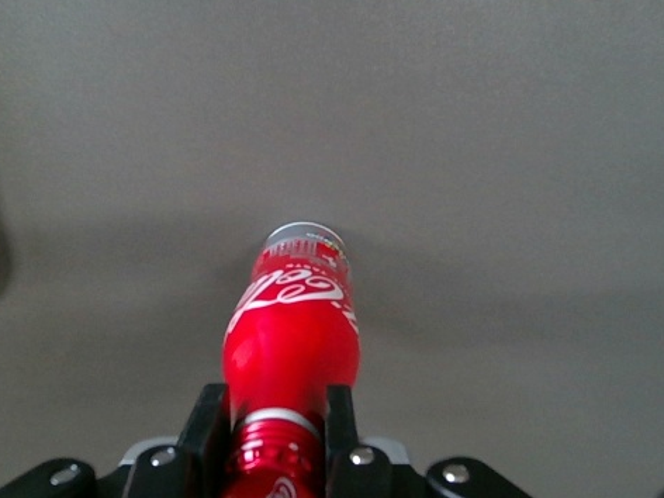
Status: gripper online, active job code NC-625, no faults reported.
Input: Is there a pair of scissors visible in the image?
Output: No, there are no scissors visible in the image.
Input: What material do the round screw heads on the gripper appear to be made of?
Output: The screw heads appear to be made of metal.
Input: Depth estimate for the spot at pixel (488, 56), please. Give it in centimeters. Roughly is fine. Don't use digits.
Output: Twenty-eight centimetres.
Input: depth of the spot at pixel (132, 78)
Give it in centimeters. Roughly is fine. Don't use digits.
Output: Twenty-seven centimetres.
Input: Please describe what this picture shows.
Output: A red bottle with white script lettering is positioned between the black fingers of a gripper against a plain grey surface.
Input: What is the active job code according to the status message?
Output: The active job code is NC-625.
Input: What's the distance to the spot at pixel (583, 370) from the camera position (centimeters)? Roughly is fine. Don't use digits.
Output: Thirty-two centimetres.
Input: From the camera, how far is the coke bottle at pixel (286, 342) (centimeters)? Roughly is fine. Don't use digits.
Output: Sixteen centimetres.
